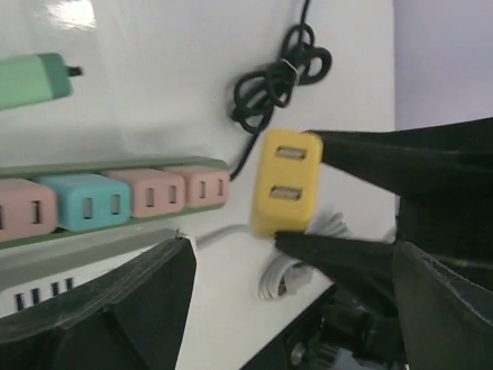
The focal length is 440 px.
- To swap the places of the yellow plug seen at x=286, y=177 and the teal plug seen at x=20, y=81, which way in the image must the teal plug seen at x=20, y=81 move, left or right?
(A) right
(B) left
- (A) right
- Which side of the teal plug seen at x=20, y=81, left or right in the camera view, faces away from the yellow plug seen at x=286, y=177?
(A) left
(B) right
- (A) left
